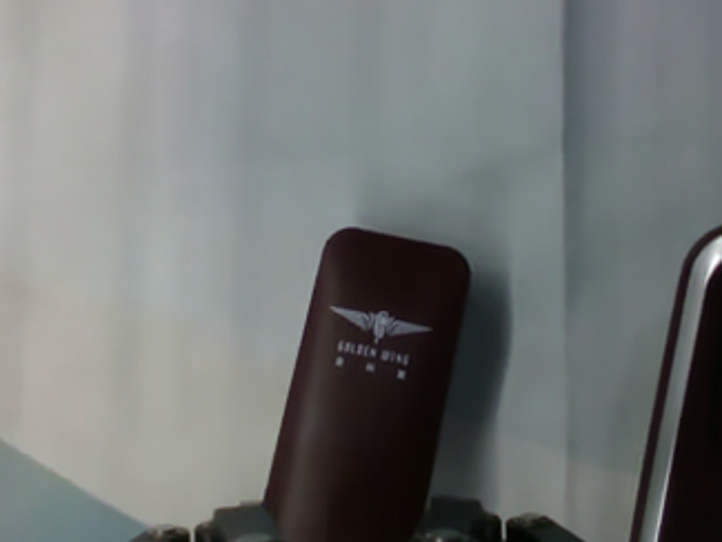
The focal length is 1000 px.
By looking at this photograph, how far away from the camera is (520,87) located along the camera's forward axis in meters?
0.34

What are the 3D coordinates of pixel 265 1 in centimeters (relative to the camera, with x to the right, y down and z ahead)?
(-3.3, -9.3, 34.3)

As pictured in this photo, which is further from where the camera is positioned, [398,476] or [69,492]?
[69,492]

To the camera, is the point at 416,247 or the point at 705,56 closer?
the point at 416,247

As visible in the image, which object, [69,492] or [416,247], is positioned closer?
[416,247]

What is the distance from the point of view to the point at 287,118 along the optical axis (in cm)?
34.0

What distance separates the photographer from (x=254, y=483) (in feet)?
1.09

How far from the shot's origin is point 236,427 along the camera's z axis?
334 millimetres

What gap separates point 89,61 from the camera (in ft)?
1.13

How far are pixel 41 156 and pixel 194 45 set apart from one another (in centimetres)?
6.4

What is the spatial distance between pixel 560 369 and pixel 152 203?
14.8 centimetres

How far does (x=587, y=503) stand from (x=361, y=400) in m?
0.09

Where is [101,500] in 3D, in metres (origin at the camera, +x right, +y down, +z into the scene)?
(-0.085, 0.075, 0.334)

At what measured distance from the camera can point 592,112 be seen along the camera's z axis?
336 mm

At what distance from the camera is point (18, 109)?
1.127 feet

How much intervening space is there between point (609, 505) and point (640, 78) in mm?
142

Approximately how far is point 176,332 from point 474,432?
0.342 ft

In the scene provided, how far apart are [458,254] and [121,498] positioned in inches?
5.39

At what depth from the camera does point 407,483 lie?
29.7cm

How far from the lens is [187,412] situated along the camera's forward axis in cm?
33.5

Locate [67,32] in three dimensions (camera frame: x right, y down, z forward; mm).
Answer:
(-101, -82, 345)
